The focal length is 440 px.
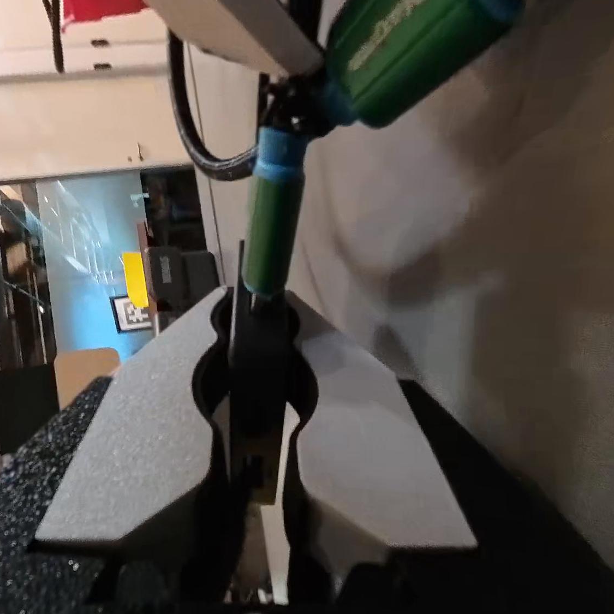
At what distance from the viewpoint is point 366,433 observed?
0.271ft

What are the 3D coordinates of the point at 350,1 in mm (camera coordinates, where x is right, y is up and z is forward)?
(6, 50, 78)

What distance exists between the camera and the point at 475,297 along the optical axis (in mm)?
89

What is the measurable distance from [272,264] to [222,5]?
0.04 m

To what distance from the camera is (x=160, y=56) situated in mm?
4156

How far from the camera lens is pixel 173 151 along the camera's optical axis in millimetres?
4124

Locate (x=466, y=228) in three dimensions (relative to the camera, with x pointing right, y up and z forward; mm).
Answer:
(29, 14, 89)

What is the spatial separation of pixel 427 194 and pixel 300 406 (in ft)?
0.18

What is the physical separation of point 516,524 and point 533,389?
0.86 inches

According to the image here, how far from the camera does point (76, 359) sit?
1546mm

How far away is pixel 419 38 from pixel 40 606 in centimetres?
9.4

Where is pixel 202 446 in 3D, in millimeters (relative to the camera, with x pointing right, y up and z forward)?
(-19, -25, 75)

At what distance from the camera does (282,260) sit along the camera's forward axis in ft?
0.31

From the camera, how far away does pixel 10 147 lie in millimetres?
3722

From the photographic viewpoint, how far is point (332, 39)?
8.0 centimetres

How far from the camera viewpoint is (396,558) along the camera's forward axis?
6.2cm
